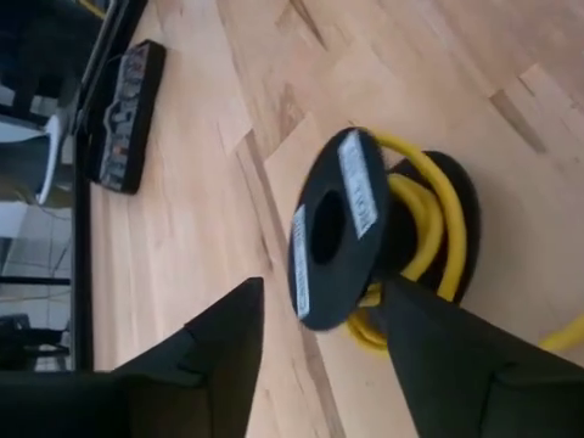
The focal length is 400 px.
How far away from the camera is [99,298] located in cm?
47.0

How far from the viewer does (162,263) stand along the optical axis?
0.339 metres

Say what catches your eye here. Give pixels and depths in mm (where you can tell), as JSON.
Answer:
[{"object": "yellow cord", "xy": [442, 212]}, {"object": "small black spool", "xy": [326, 231], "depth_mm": 135}]

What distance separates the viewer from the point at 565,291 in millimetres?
112

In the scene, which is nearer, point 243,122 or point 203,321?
point 203,321

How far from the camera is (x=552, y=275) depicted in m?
0.115

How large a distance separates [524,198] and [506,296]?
0.031 metres

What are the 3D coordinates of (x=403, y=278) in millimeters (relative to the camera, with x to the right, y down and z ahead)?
(28, 15, 100)

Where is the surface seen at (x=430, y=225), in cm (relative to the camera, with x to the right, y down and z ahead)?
(4.3, 0.2, 12.2)

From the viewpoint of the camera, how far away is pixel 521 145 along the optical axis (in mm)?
127

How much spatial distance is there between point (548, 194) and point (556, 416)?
0.299 ft

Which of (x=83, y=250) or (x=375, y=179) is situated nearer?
(x=375, y=179)

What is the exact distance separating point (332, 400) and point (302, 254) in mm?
75

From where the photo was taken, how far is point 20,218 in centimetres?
429.0

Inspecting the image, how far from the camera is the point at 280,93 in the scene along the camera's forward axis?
0.236m

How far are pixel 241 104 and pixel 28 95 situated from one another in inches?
144.64

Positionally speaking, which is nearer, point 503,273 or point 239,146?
point 503,273

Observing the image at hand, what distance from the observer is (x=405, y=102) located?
165 millimetres
